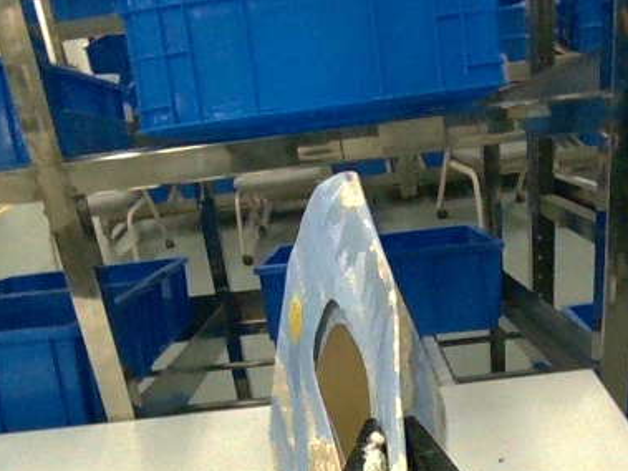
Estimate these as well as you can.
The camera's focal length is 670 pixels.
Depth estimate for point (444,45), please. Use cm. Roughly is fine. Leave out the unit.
74
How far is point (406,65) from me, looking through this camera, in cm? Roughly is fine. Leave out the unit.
74
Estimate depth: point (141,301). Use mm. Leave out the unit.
1213
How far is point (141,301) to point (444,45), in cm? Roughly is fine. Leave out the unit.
73
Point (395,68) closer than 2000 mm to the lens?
Yes
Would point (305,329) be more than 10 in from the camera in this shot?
No
